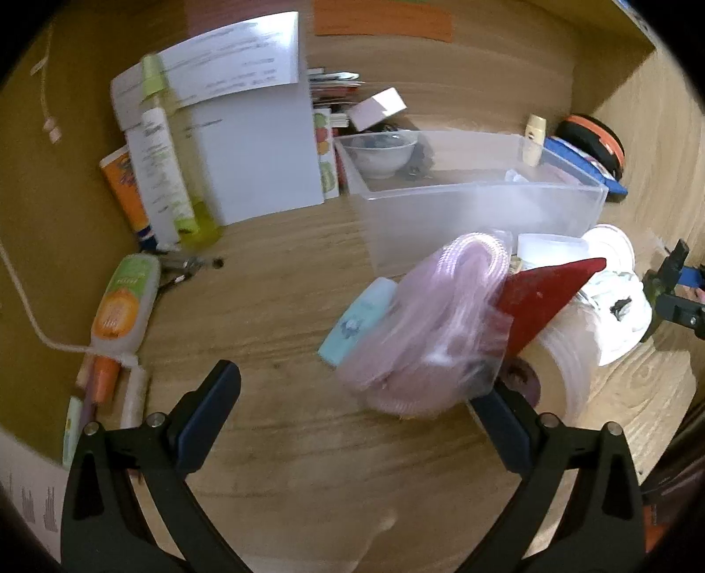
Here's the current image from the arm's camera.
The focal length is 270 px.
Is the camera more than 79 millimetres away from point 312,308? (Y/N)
Y
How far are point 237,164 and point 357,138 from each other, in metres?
roughly 0.136 metres
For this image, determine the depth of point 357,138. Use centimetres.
The depth is 27.6 centimetres.
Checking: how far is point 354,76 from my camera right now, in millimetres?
That's 255 millimetres.
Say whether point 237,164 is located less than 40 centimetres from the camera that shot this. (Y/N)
Y
